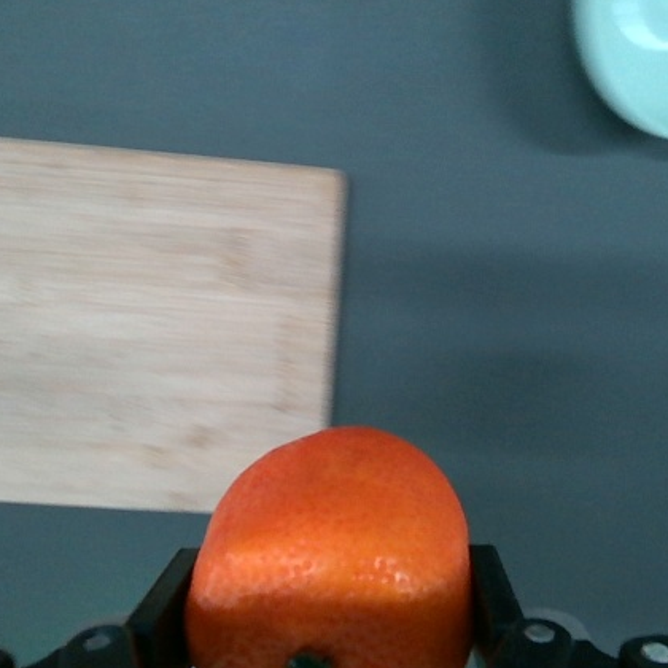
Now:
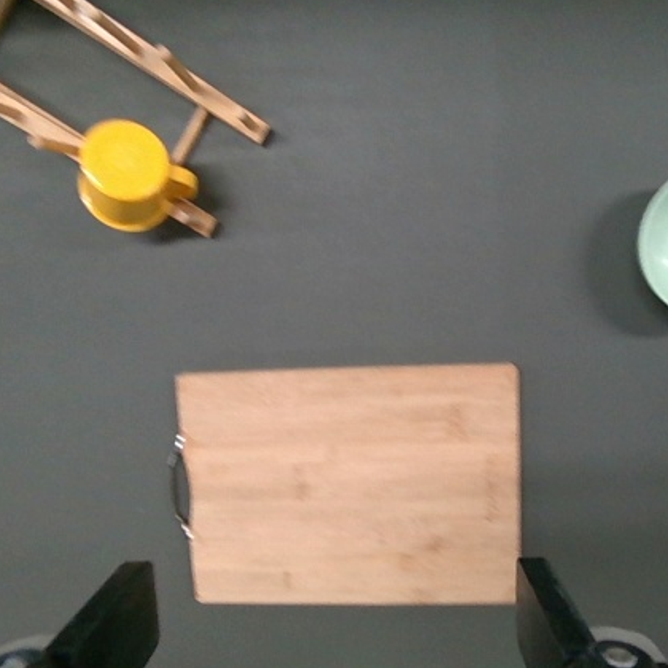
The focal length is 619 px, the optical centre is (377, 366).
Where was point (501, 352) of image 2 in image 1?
[320, 148]
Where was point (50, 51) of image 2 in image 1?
out of view
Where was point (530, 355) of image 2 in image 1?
[370, 158]
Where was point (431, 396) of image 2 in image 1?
[193, 211]
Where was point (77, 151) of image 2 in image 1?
out of view
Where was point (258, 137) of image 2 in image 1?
out of view
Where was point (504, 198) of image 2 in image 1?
out of view
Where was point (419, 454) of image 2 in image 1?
[172, 304]
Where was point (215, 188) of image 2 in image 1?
out of view
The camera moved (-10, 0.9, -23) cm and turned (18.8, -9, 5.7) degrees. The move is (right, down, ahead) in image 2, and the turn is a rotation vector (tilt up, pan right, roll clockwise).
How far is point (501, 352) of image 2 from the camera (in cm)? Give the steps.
Match in image 1: (320, 148)
Lens distortion: small
With the camera's turn undone = (320, 148) rotated by (-18.8, 9, -5.7) degrees = (408, 361)
Disparity in x = 408 - 501 = -93 px
Pixels from centre = 408 - 377 = 31 px
Depth = (focal length × move right - pixels from centre × move ahead) / disparity = (619 × (-10) - 31 × (-23)) / (-93) = (-6190 - (-713)) / (-93) = -5477 / (-93) = 58.9 cm
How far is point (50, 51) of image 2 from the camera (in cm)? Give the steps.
Match in image 1: out of view, so can't triangulate
Depth by eye ≈ 58.7 cm
